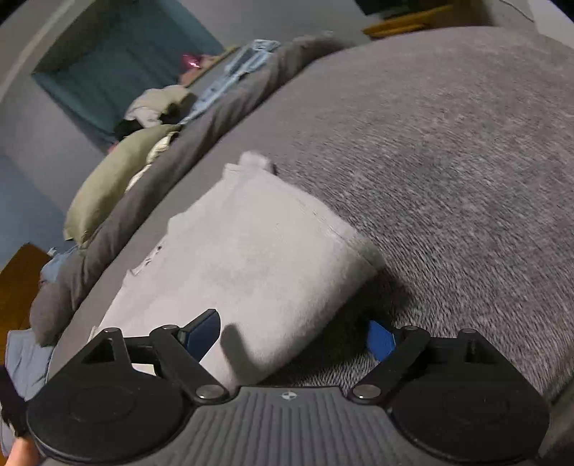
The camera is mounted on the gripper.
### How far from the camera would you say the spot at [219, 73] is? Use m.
I'd estimate 2.061 m.

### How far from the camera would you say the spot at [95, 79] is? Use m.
It's 1.871 m away.

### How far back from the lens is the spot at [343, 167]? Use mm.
Close to 239 mm.

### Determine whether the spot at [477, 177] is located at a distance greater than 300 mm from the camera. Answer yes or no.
No

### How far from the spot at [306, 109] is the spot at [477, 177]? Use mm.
They're about 373 mm apart.

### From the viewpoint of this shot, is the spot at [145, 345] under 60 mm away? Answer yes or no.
No

